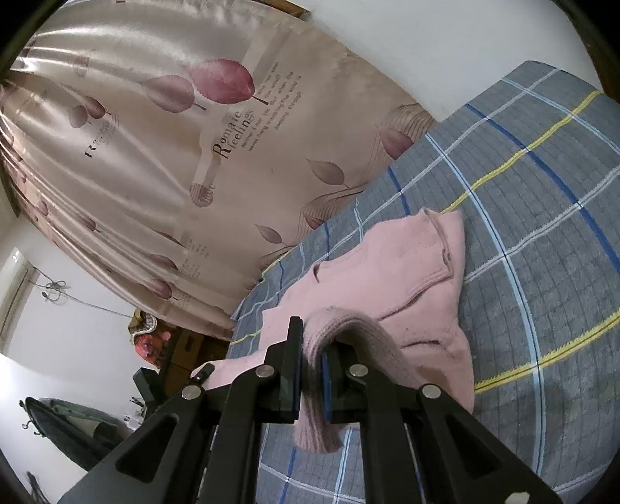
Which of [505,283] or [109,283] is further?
[109,283]

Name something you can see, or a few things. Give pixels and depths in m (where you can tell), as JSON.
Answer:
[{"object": "ribbed cuff", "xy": [317, 426], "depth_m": 0.086}, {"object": "blanket", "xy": [542, 232]}]

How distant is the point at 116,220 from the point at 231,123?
620 mm

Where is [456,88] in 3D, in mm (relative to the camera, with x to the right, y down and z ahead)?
(262, -308, 275)

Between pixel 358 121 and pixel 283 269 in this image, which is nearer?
pixel 358 121

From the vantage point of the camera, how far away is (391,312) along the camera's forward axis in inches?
10.13

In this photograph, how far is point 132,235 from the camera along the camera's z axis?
0.695 metres

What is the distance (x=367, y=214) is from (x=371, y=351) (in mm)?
368

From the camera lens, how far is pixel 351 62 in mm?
289

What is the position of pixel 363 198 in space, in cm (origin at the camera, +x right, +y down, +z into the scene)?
(11.3, -13.2, 47.5)

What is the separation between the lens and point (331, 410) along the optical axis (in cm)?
6.3

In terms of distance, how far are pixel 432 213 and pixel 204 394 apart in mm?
273

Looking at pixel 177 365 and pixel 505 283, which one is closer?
pixel 505 283

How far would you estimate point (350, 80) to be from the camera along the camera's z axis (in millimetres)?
316

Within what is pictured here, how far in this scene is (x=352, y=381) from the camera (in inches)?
2.86

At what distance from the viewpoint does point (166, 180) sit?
0.547 meters

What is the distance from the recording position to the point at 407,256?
0.259 meters

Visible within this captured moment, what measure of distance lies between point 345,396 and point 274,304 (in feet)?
1.947
